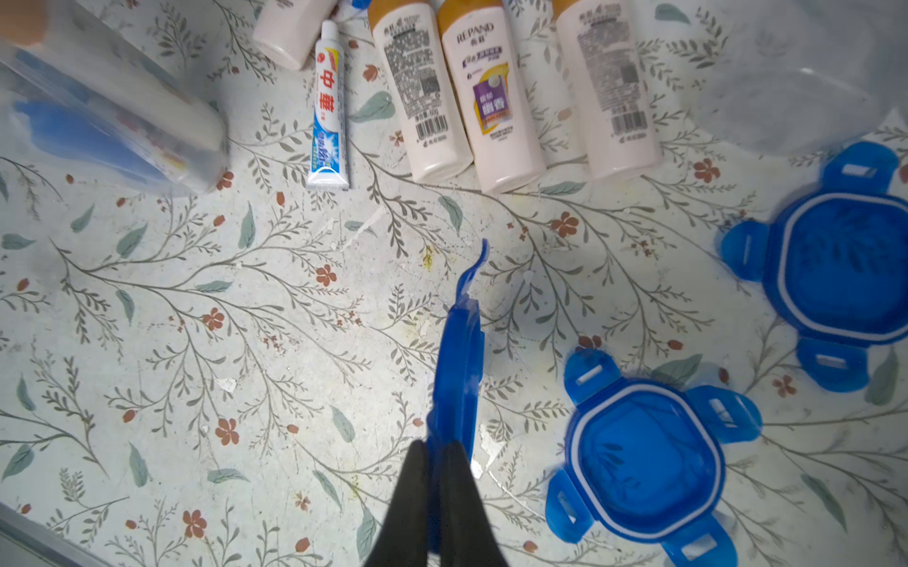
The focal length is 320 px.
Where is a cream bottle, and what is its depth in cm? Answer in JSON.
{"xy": [474, 28], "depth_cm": 19.5}
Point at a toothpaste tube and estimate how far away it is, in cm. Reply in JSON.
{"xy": [329, 176], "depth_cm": 21.6}
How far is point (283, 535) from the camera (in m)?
0.216
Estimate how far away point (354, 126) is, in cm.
22.7
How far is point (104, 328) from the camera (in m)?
0.239
